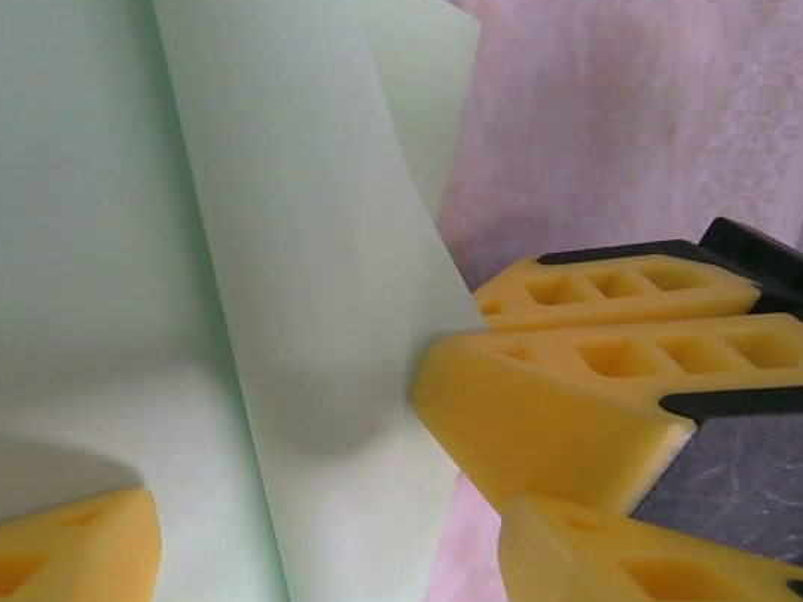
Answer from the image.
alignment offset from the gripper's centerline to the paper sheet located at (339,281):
0.1 in to the right, then 1.3 in up
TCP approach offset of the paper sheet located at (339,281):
0.7 in
